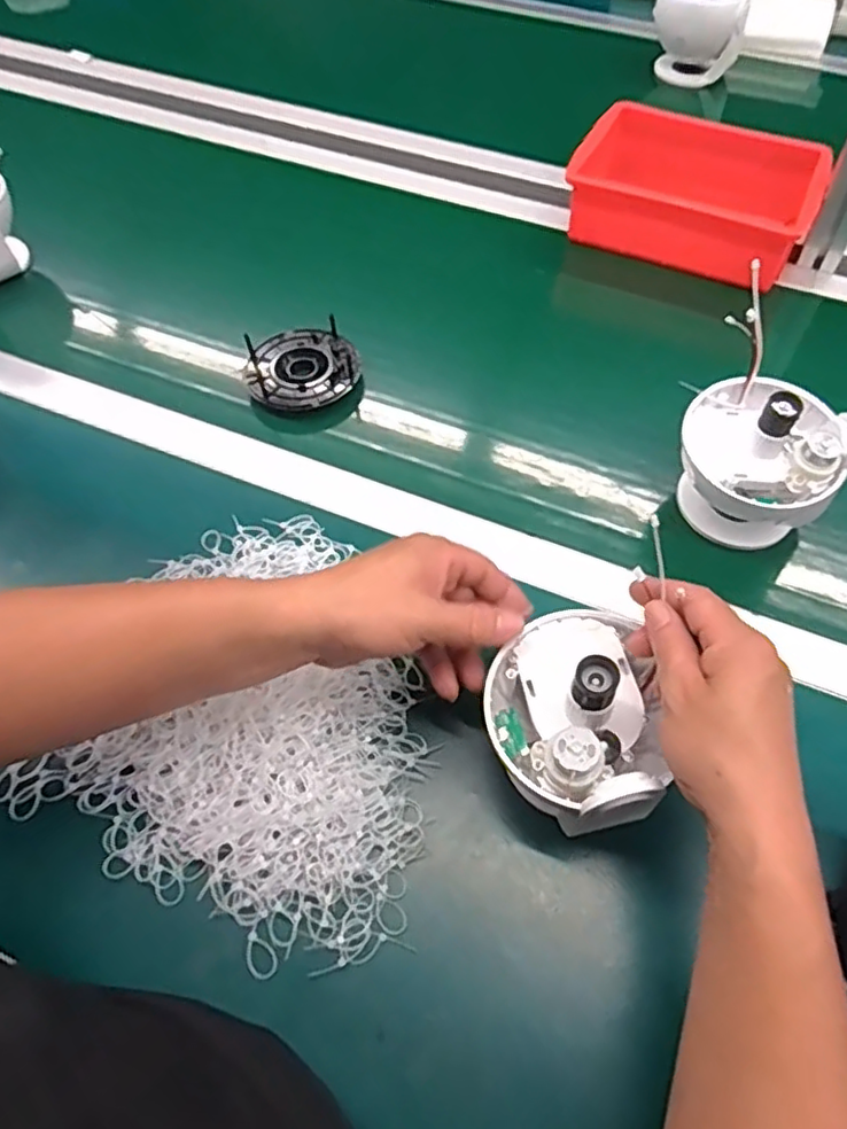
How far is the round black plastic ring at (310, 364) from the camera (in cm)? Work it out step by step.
Edges: (246, 381), (358, 354)
Real span: about 10.8 cm
Span in the image = sqrt((358 - 246)^2 + (381 - 354)^2) = 115 px
Focal length: about 710 px
Distance = focal length * real span / span in the image = 710 * 10.8 / 115 = 66.7 cm
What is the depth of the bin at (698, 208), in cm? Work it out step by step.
Edges: (567, 164), (814, 220)
Real span: about 27.5 cm
Span in the image = sqrt((814 - 567)^2 + (220 - 164)^2) = 253 px
Distance = focal length * real span / span in the image = 710 * 27.5 / 253 = 77.2 cm
